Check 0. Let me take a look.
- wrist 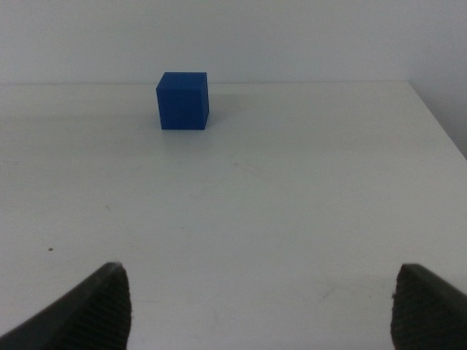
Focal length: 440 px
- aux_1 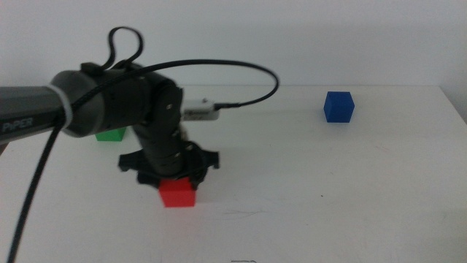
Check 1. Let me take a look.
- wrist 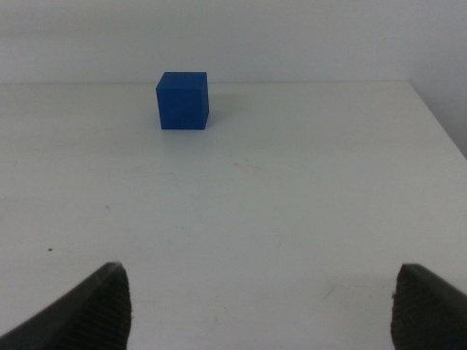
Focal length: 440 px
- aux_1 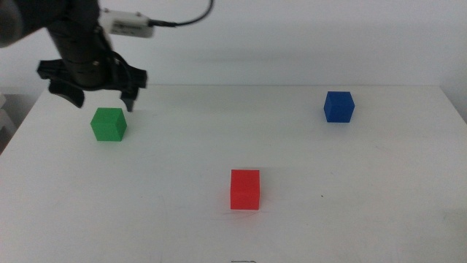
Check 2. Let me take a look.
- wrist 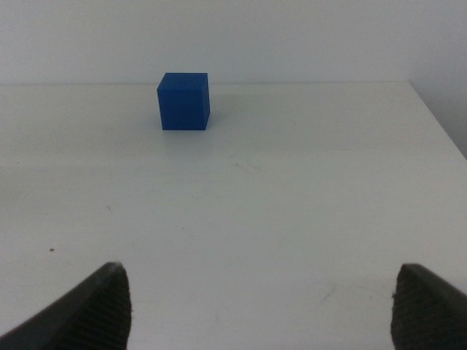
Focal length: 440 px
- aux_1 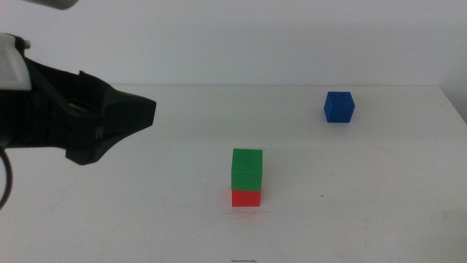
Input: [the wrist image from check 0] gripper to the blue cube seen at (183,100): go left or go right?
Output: Left.
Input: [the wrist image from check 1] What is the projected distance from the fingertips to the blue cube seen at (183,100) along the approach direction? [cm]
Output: Roughly 39.5 centimetres.
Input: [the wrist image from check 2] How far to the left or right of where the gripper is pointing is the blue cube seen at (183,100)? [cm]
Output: 7.2 centimetres left.
